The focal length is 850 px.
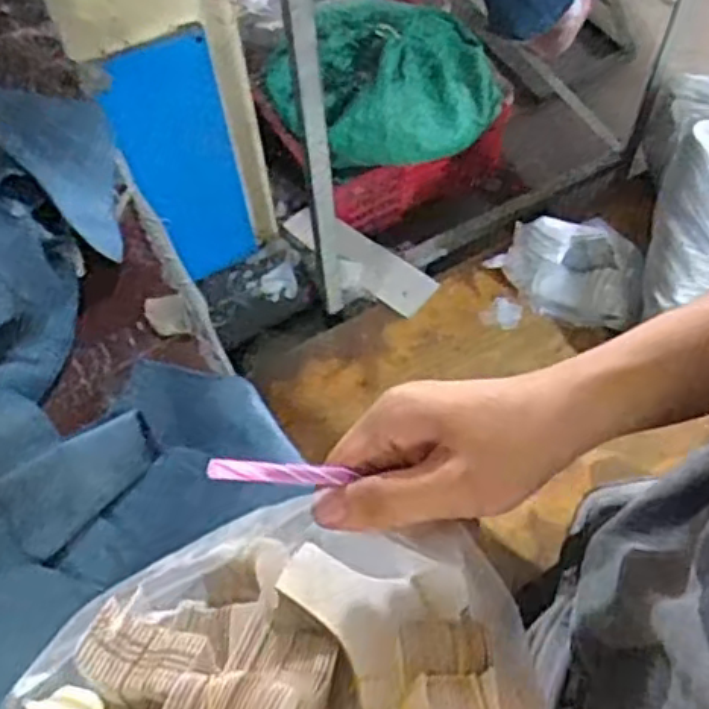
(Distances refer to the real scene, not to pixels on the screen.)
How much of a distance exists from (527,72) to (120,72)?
1.01 metres

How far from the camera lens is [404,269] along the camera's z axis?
5.217 ft

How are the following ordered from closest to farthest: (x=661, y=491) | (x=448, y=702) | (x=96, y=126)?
(x=448, y=702), (x=661, y=491), (x=96, y=126)

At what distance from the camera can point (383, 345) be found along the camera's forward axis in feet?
5.01

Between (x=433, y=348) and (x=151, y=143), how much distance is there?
0.59 meters

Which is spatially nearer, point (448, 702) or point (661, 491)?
point (448, 702)

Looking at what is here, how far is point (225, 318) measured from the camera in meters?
1.56

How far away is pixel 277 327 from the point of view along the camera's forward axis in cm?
155.1

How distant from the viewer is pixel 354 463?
390 mm

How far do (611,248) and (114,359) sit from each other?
0.88 m

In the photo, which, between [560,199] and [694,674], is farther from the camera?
[560,199]

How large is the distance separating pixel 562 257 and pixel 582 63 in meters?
0.77

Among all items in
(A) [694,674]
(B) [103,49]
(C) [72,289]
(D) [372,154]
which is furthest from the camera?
(D) [372,154]

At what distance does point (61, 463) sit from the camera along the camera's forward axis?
0.75 meters

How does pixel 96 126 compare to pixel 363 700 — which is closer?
pixel 363 700

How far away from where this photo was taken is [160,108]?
1277 millimetres

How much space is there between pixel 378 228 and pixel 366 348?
335 mm

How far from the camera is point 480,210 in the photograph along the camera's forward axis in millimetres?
1726

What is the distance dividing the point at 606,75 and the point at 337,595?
180.7cm

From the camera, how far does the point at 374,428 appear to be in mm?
388

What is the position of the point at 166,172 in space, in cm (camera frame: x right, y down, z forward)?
(-30.7, -30.1, 139.6)

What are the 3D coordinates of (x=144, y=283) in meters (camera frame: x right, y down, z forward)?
(-0.211, -0.075, 0.884)

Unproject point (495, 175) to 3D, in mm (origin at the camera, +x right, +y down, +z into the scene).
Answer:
(287, -365, 1678)
